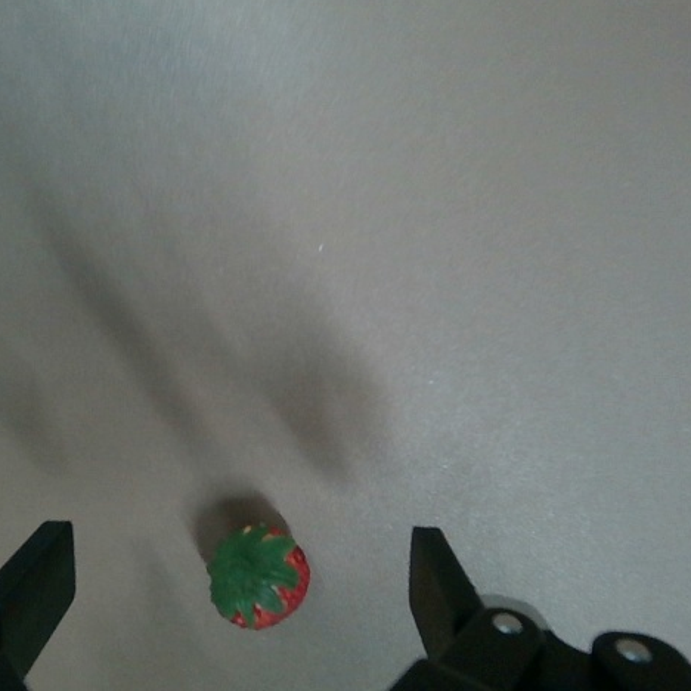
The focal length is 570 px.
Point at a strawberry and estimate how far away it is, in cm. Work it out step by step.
Position in the image: (260, 572)
Endpoints: (215, 605), (300, 548)
Size in pixels = sqrt((300 - 215)^2 + (605 - 548)^2) = 102 px
Actual size ≈ 3.1 cm
Depth = focal length * actual size / size in pixels = 570 * 3.1 / 102 = 17.3 cm
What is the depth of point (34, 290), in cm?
18.0
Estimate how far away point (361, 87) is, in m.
0.173
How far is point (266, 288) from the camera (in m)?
0.180
